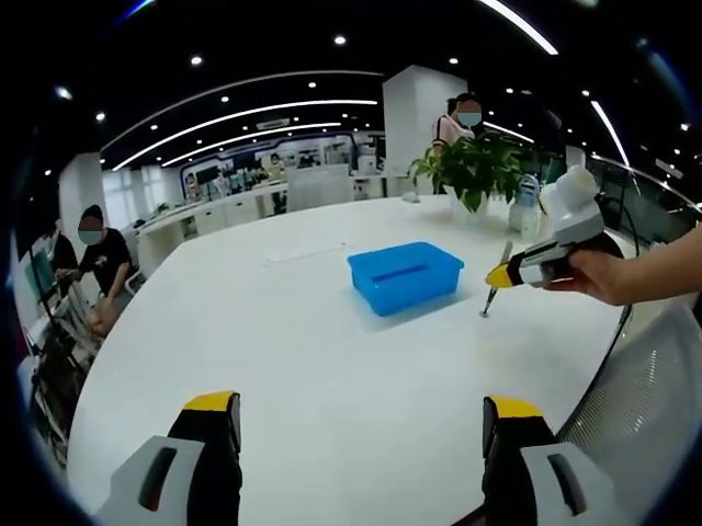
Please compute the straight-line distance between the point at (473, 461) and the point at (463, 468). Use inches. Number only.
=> 0.5
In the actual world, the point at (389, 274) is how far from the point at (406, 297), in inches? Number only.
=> 4.3
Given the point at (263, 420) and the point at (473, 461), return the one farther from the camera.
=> point at (263, 420)
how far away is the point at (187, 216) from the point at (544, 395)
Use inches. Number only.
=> 123.2
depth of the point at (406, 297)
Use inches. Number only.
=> 13.7
